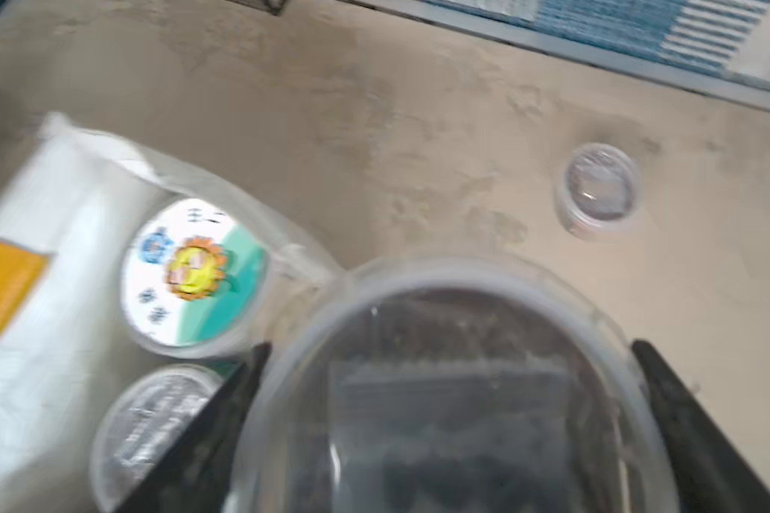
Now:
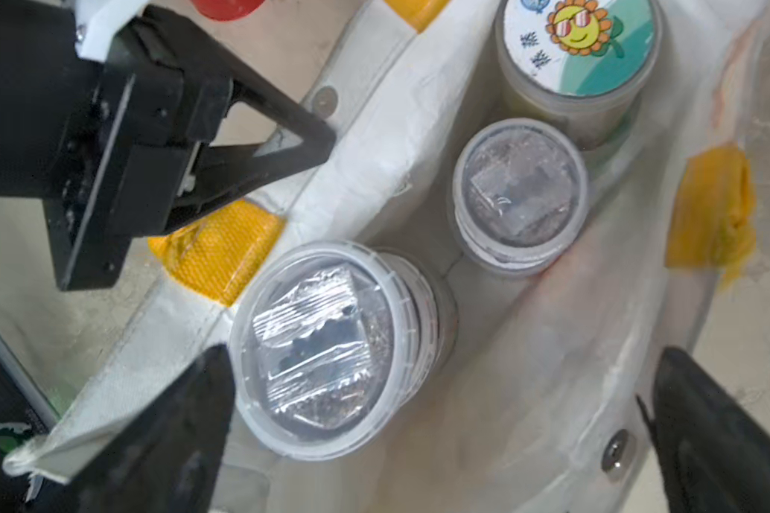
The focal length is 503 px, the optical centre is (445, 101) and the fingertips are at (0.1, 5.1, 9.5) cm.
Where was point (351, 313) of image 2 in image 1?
out of view
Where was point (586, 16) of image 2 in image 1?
[202, 256]
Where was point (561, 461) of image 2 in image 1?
out of view
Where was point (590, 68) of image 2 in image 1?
[206, 311]
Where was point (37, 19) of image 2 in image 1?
out of view
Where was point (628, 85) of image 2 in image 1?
[242, 319]
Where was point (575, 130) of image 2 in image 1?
[217, 362]
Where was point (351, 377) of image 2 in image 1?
out of view
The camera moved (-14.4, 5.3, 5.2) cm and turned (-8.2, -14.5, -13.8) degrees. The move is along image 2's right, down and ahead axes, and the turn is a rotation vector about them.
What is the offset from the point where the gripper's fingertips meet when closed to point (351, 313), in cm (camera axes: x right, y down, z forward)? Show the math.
In image 1: out of view, so can't triangulate
Depth by eye ≈ 19.0 cm
Right of the camera ≈ -3.5 cm
Down from the camera ≈ 7.5 cm
Offset = (right, down, depth) − fingertips = (-3.5, 7.5, 19.0) − (0.1, 5.1, 9.5) = (-3.6, 2.4, 9.5) cm
Would the fingertips close on that exact spot? no
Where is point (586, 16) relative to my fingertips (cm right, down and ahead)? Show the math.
In image 1: (202, 256)
Lens distortion: small
With the camera's turn undone = (202, 256) rotated by (8.2, 14.5, 13.8) degrees = (330, 130)
Shift in x = 330 − 586 = -256 px
Pixels from centre = 330 − 445 = -115 px
Depth = (focal length × move right − pixels from centre × move ahead) ÷ shift = (503 × (-14.4) − (-115) × 5.2) ÷ (-256) = (-7243.2 − (-598)) ÷ (-256) = -6645.2 ÷ (-256) = 26.0 cm
Right of the camera ≈ 7.3 cm
Down from the camera ≈ -4.1 cm
Offset = (right, down, depth) − fingertips = (7.3, -4.1, 26.0) − (0.1, 5.1, 9.5) = (7.2, -9.2, 16.5) cm
Would the fingertips close on that exact spot? no
